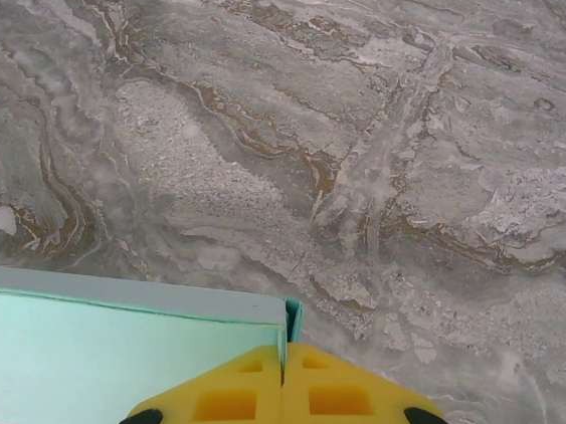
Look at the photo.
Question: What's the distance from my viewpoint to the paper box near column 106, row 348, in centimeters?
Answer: It's 9.8 cm away.

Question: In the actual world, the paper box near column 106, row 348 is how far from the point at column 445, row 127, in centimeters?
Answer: Somewhere around 25.8 cm.

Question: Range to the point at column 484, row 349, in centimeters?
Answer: Roughly 21.4 cm.

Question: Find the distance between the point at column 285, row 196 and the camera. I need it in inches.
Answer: Roughly 9.8 in.

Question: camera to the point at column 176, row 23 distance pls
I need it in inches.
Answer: It's roughly 12.2 in from the lens.

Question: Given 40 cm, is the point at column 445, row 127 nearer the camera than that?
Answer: Yep

